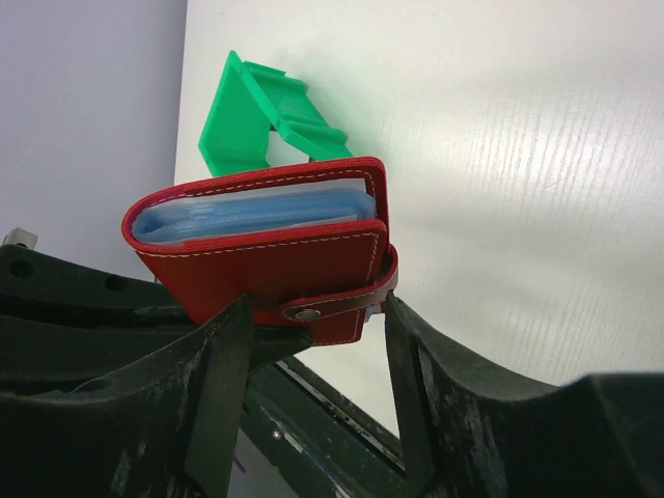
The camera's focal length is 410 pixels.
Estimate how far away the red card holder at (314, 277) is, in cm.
12.7
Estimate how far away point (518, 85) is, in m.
0.270
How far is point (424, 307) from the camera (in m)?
0.334
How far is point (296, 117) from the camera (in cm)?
35.8
